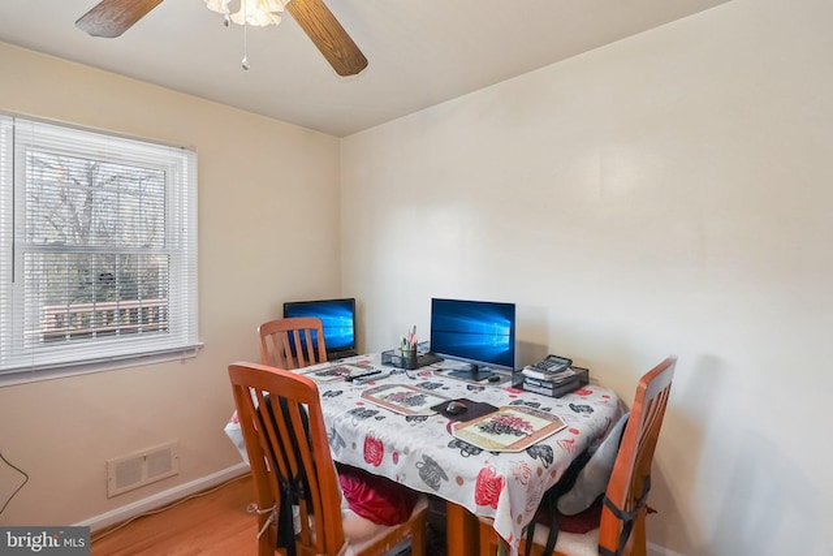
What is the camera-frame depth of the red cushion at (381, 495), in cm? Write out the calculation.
Edge pixels: (337, 471), (417, 500)
Physical span across the line of sight ≈ 30.1 cm
Span in pixels = sqrt((417 - 337)^2 + (500 - 471)^2) = 85 px
Focal length ≈ 410 px
Distance = focal length * physical span / span in pixels = 410 * 30.1 / 85 = 145.2 cm
